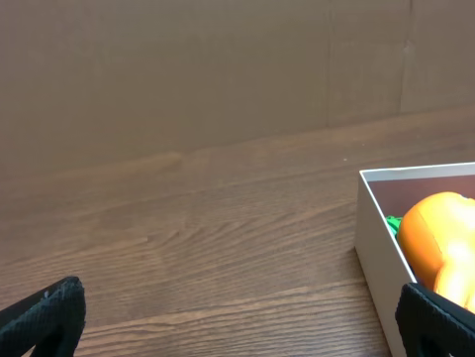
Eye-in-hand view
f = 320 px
Input: my fingertips and the orange toy, less than 8.6 cm apart?
Output: no
